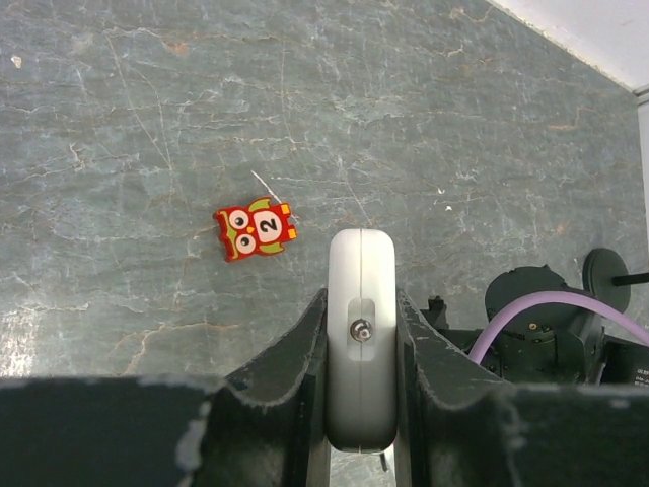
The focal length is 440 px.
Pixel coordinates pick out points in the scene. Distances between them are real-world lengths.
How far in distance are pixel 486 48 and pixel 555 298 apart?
1.655ft

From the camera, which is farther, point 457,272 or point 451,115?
point 451,115

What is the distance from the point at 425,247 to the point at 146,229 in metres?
0.30

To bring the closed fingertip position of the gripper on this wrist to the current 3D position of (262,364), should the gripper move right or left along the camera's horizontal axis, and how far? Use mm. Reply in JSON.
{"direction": "left", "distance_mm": 26}

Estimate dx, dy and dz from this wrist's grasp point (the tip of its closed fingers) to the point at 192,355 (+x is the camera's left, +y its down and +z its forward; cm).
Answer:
(12.7, 7.8, 24.5)

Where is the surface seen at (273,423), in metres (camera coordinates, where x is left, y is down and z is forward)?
(0.006, 0.023, 0.056)

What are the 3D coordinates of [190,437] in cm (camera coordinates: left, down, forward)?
(1.1, 1.6, 3.7)

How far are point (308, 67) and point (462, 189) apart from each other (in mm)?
249

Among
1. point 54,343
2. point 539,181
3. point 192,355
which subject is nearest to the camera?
point 54,343

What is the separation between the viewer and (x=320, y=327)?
0.11 metres

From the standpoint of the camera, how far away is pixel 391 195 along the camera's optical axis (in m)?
0.51

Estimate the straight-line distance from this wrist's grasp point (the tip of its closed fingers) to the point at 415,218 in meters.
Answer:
0.39

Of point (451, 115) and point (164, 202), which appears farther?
point (451, 115)

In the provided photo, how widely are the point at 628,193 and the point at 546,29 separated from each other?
0.33 m

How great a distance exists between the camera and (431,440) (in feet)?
0.21

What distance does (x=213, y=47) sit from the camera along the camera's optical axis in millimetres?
444

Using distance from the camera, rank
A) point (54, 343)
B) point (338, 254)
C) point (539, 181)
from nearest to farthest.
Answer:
point (338, 254), point (54, 343), point (539, 181)

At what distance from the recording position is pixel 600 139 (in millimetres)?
738

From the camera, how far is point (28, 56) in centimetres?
37.6

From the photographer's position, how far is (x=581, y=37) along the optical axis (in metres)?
0.73

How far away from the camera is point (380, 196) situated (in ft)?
1.66

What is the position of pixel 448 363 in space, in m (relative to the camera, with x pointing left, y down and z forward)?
(-0.025, 0.024, 0.086)

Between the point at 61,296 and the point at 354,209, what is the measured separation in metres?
0.28

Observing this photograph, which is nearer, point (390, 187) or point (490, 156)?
point (390, 187)

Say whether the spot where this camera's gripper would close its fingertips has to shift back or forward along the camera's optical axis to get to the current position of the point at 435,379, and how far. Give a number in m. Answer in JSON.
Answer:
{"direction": "back", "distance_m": 0.070}

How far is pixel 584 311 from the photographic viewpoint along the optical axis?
25.5cm

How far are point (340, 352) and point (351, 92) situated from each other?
0.45 m
